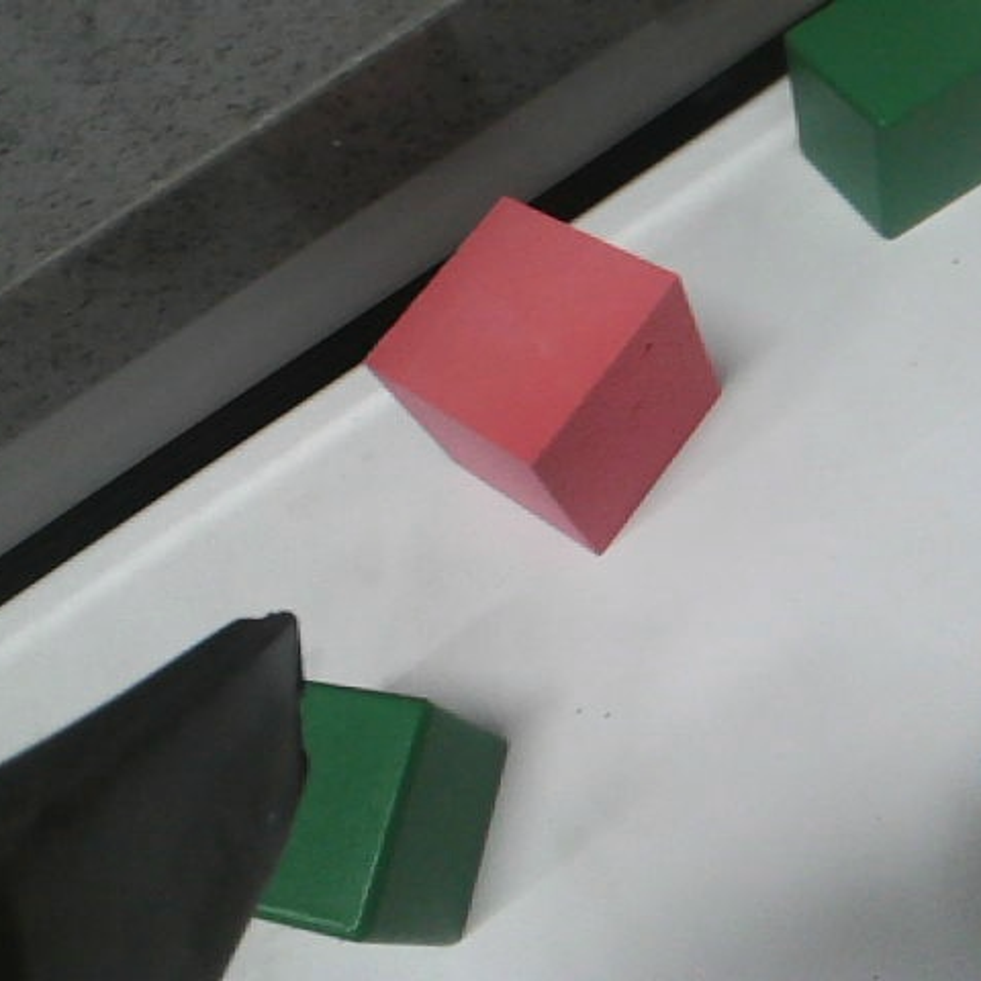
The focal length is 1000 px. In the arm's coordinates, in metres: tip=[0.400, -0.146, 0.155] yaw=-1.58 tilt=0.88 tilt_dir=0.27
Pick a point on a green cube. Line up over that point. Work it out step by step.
Green cube: pixel (910, 86)
Going straight down, the gripper lands at: (805, 861)
Error right in the picture ≈ 0.043 m
Error up in the picture ≈ 0.181 m
Picture right, in the arm's axes = (cos(yaw), sin(yaw)) = (cos(-1.58), sin(-1.58)) = (-0.009, -1.000)
Picture up, in the arm's axes = (-sin(yaw), cos(yaw)) = (1.000, -0.009)
Move = error right × picture right + error up × picture up = 0.043 × (-0.009, -1.000) + 0.181 × (1.000, -0.009) = (0.181, -0.045) m
New position = tip + move = (0.400, -0.146) + (0.181, -0.045) = (0.581, -0.191) m
Length of the move = √(0.181² + (-0.045)²) = 0.187 m
Lined up before the move (within 0.02 m)? 0.187 ≥ 0.02, so no
